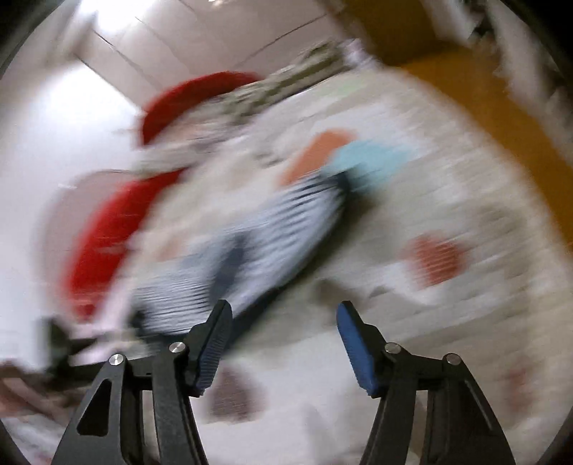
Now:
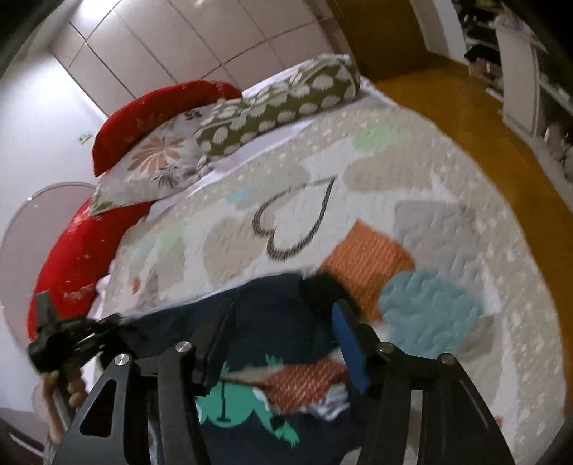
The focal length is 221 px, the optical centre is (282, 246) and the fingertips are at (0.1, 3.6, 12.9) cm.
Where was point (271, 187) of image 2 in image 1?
[274, 130]
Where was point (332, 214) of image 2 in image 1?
[310, 131]
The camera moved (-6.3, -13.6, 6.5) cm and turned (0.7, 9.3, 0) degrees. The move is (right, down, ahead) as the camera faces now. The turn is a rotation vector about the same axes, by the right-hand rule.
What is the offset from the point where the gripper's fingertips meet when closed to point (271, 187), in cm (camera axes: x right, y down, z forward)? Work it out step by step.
In image 1: (274, 130)
Lens distortion: too large to triangulate
Depth by eye ≈ 33.0 cm
Right of the camera ≈ -1.7 cm
Down from the camera ≈ -9.1 cm
Offset = (right, down, depth) - fingertips = (-1.7, -9.1, 33.0) - (0.1, 3.6, 12.9) = (-1.8, -12.7, 20.1) cm
Between the fingers? no
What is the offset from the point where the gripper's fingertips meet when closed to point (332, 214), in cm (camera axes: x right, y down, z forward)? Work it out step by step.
In image 1: (310, 131)
Lens distortion: too large to triangulate
Depth by eye ≈ 24.4 cm
Right of the camera ≈ 5.7 cm
Down from the camera ≈ -3.7 cm
Offset = (right, down, depth) - fingertips = (5.7, -3.7, 24.4) - (0.1, 3.6, 12.9) = (5.6, -7.3, 11.5) cm
Between the fingers? no
